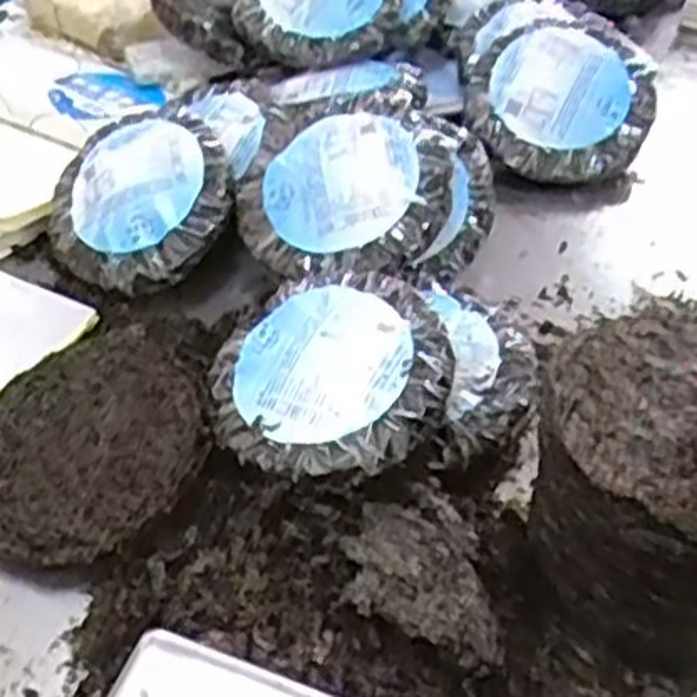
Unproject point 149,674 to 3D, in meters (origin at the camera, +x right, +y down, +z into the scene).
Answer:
(-0.109, 0.178, 0.533)

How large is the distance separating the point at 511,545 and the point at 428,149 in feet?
1.174

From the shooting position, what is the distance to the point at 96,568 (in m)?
0.741

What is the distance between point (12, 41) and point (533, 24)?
65.7 cm

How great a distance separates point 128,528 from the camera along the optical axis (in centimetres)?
73.3

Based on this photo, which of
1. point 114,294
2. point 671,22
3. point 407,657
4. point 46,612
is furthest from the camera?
point 671,22

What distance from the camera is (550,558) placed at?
70.0 cm

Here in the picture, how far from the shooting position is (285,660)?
651 mm

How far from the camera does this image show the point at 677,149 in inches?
42.47

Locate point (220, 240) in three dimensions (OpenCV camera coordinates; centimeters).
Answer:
(-12.5, -10.5, 94.5)

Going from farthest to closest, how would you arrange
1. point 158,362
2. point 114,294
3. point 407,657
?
point 114,294, point 158,362, point 407,657

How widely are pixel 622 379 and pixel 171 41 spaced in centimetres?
72.2

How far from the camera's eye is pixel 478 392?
80.0cm

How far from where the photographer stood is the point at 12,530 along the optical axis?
29.34 inches

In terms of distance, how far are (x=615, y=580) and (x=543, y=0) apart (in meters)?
0.710

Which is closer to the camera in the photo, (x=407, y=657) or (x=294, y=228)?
(x=407, y=657)

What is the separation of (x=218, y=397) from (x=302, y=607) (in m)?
0.196

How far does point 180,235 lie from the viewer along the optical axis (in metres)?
0.915

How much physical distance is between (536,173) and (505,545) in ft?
1.489

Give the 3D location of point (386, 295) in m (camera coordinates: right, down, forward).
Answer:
(0.031, -0.044, 0.810)

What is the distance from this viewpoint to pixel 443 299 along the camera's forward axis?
33.15 inches

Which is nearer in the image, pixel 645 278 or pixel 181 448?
pixel 181 448

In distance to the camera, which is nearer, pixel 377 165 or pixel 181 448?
pixel 181 448
